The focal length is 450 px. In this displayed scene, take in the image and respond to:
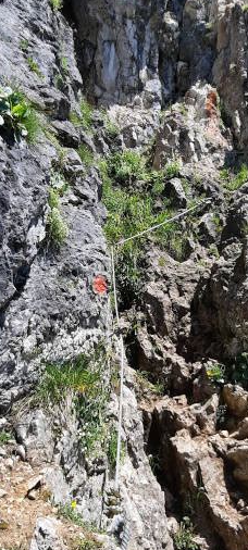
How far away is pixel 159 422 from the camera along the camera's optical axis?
8084 millimetres

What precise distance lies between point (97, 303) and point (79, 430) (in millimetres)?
2359

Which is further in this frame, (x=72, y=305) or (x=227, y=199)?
(x=227, y=199)

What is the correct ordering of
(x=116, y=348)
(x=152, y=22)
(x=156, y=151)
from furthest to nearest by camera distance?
(x=152, y=22) > (x=156, y=151) > (x=116, y=348)

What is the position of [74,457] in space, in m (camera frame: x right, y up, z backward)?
(-0.64, -2.33, -5.43)

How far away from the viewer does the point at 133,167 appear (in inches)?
572

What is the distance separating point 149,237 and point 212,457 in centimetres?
613

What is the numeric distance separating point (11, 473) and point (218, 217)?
9520mm

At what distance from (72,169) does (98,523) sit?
6.34 m

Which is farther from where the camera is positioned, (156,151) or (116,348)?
(156,151)

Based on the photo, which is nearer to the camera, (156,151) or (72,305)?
(72,305)

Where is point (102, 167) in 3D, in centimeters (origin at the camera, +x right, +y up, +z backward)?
(-60, 305, -1427)

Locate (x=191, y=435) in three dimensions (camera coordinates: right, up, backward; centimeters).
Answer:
(122, -290, -764)

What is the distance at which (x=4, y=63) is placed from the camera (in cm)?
851

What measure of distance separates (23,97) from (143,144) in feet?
28.3

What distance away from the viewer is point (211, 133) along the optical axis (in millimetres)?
15996

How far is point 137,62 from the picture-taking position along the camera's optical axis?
17613 mm

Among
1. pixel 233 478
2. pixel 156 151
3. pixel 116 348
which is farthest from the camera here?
pixel 156 151

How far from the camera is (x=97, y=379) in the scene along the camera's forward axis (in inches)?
250

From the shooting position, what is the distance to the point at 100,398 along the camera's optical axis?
629cm

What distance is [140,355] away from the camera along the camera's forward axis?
9.17 metres

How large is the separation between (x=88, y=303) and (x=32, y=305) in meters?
1.28

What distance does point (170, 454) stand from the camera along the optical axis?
752cm
